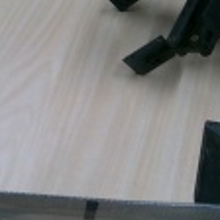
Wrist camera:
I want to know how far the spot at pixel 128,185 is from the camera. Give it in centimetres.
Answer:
32.0
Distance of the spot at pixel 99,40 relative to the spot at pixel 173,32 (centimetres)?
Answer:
8.8
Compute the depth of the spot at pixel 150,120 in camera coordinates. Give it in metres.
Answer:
0.364
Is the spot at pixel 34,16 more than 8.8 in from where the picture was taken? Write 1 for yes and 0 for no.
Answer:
1
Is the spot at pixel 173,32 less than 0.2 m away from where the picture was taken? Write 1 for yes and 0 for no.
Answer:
0
